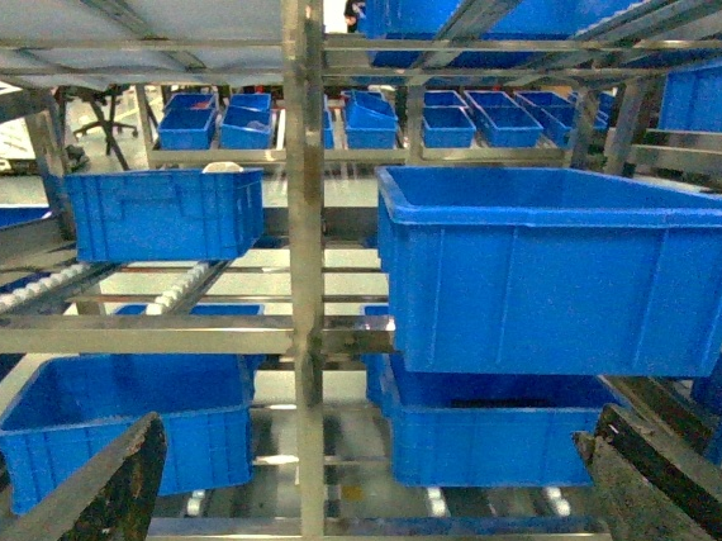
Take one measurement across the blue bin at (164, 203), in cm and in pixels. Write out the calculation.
Physical size ≈ 16.4 cm
Edges: (164, 170), (165, 260)
Size in pixels = √((165 − 164)² + (260 − 170)²) = 90 px
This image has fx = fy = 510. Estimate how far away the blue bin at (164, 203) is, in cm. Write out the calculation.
Distance from the camera = focal length × physical size / size in pixels = 510 × 16.4 / 90 = 92.9 cm
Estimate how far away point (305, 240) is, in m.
0.599
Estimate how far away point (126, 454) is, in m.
0.083
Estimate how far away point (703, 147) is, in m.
1.032
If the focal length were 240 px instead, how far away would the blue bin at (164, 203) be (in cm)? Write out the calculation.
Distance from the camera = focal length × physical size / size in pixels = 240 × 16.4 / 90 = 43.7 cm
